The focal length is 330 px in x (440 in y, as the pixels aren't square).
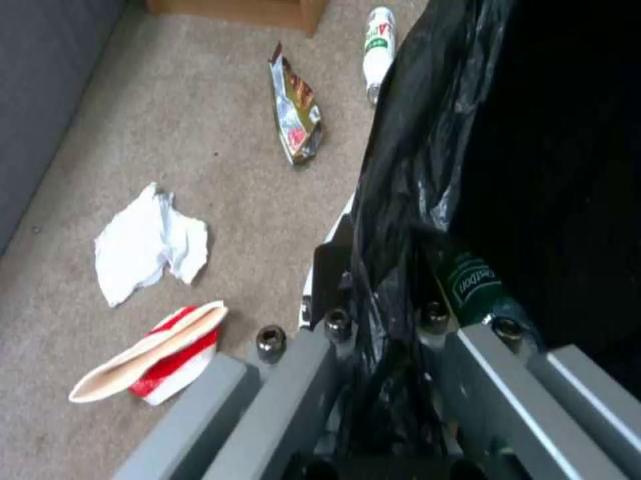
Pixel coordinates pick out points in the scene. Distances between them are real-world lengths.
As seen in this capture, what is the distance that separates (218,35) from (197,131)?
203 mm

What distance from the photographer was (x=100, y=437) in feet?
1.196

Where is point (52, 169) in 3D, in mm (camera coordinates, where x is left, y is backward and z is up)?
(469, -566, 98)

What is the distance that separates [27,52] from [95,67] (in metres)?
0.143

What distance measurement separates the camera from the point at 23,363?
421 mm

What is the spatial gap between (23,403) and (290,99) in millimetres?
471

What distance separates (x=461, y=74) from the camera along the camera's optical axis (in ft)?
0.381

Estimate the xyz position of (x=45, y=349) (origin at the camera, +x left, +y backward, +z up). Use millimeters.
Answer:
(362, -425, -106)

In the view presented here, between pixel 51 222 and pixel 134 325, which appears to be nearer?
pixel 134 325

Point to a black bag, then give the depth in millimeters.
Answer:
(428, 167), 119 millimeters

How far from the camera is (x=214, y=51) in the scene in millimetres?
638

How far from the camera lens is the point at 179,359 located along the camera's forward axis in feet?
1.211

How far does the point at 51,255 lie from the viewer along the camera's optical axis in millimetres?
492

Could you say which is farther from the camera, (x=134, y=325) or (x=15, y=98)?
(x=15, y=98)

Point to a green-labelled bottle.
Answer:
(478, 287)

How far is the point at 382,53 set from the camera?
19.97 inches

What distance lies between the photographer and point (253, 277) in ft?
1.392

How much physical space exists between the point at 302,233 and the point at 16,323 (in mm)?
412

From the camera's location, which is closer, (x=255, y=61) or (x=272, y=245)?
(x=272, y=245)
